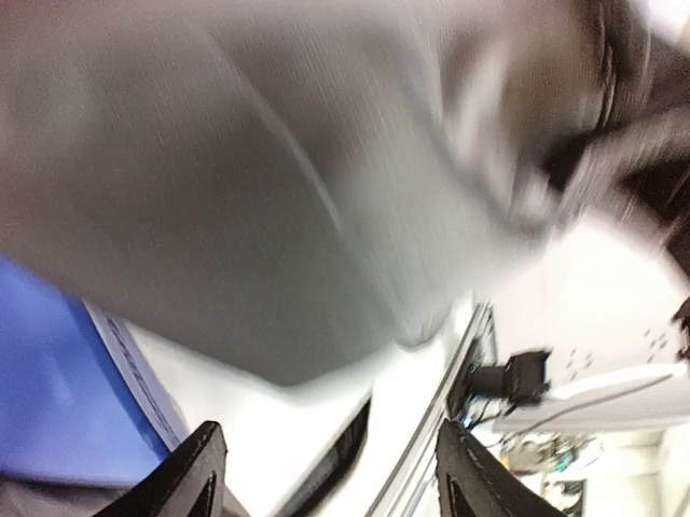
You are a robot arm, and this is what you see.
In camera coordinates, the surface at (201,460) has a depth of 73 millimetres.
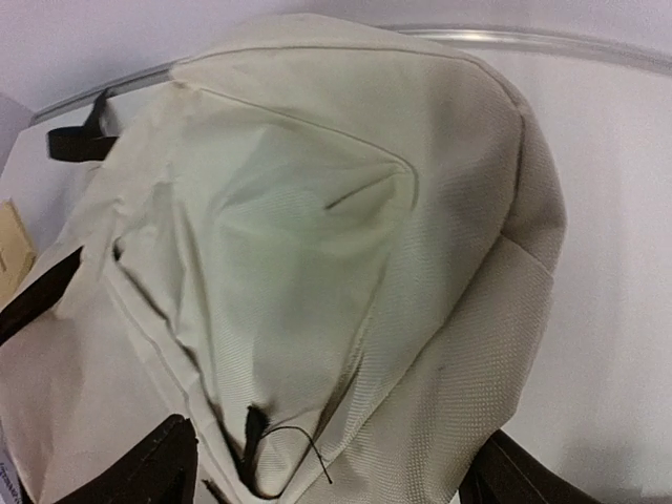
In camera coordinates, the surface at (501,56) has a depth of 240 millimetres.
